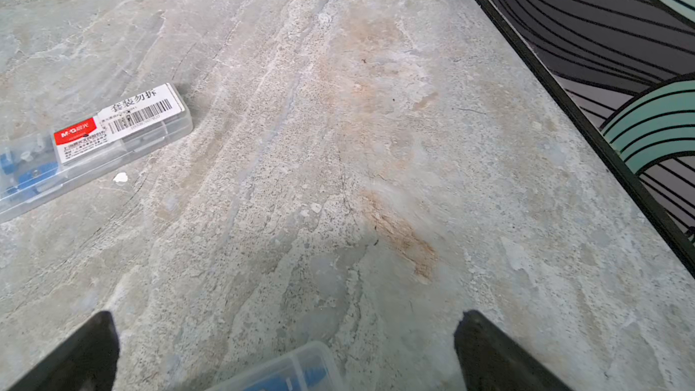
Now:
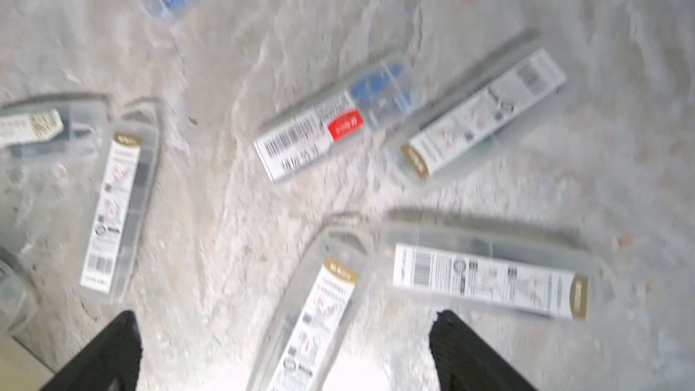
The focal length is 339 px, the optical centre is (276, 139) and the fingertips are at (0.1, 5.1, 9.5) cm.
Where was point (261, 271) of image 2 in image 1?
out of view
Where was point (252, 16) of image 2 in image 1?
[125, 232]
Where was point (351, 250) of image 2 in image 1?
out of view
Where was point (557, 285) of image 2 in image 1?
out of view
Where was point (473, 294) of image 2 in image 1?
out of view
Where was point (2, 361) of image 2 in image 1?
out of view
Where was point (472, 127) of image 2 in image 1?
out of view
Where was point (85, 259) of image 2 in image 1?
out of view
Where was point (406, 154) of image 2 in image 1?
out of view
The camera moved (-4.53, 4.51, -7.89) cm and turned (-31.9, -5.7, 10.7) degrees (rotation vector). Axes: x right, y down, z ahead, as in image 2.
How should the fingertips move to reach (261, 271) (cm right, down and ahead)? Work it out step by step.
In image 1: out of view, so can't triangulate
Depth ≈ 25.2 cm
Right of the camera ≈ -1.1 cm
Down from the camera ≈ 9.2 cm
From the fingertips = (right, down, depth) − fingertips = (-1.1, 9.2, 25.2) − (0.1, 5.1, 9.5) = (-1.2, 4.1, 15.7) cm
Between the fingers? no
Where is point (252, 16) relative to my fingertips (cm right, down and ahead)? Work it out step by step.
In image 1: (125, 232)
Lens distortion: small
Without the rotation = (125, 232) rotated by (31.9, 5.7, -10.7) degrees = (167, 62)
Parallax in x = 167 − 252 = -85 px
Pixels from centre = 167 − 276 = -109 px
Depth = (focal length × move right − pixels from centre × move ahead) ÷ parallax = (339 × (-4.53) − (-109) × (-7.89)) ÷ (-85) = (-1535.67 − 860.01) ÷ (-85) = -2395.68 ÷ (-85) = 28.2 cm
Right of the camera ≈ -2.0 cm
Down from the camera ≈ -9.5 cm
From the fingertips = (right, down, depth) − fingertips = (-2.0, -9.5, 28.2) − (0.1, 5.1, 9.5) = (-2.1, -14.6, 18.7) cm
Between the fingers? no
